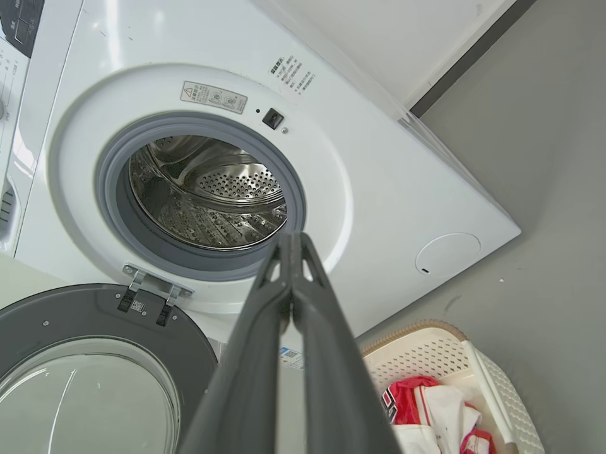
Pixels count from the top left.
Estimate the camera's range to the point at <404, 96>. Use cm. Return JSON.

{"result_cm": 97.2}

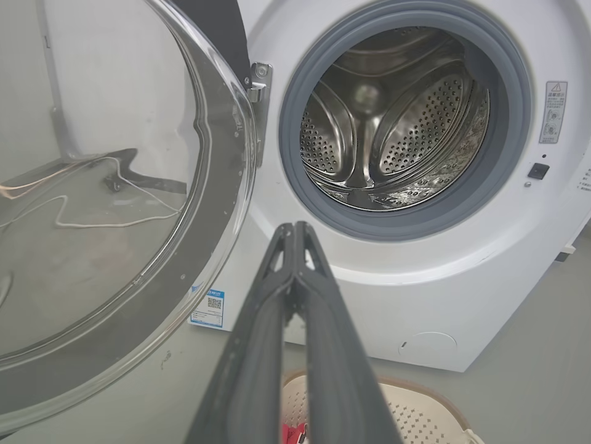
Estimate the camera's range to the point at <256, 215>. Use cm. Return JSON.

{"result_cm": 49.3}

